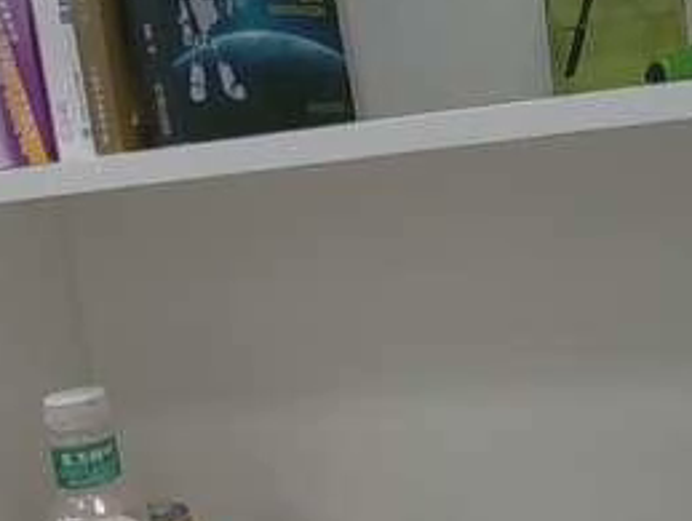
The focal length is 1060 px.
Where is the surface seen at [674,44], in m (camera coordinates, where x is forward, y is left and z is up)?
(0.676, -0.210, 0.137)

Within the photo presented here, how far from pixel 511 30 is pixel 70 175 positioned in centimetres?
33.9

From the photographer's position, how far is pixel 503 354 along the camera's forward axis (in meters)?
0.788

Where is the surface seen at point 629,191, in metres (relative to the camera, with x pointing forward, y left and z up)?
(0.751, -0.202, 0.049)

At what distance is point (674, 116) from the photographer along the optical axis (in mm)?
447

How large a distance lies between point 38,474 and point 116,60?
13.02 inches

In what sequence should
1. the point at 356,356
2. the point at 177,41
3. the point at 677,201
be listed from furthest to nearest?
the point at 356,356, the point at 677,201, the point at 177,41

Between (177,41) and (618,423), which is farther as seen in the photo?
(618,423)

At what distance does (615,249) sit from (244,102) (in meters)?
0.288

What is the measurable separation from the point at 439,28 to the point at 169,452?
402 millimetres

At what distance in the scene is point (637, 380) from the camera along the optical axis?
2.516 feet

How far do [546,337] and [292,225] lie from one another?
0.211m

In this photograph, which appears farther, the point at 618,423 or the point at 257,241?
the point at 257,241

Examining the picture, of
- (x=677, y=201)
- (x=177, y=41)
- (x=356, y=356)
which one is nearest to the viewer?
(x=177, y=41)

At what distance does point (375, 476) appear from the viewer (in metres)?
0.826

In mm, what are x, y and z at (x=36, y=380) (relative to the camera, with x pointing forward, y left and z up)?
(789, 232, -91)

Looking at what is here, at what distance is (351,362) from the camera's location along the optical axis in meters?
0.818

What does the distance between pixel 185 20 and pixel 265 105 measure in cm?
8.1

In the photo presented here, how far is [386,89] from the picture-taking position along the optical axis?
2.548 ft

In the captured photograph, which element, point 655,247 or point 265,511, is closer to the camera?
point 655,247

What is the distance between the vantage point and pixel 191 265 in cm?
83.9

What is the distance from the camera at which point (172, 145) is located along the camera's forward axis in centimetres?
62.2

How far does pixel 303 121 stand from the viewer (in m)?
0.678
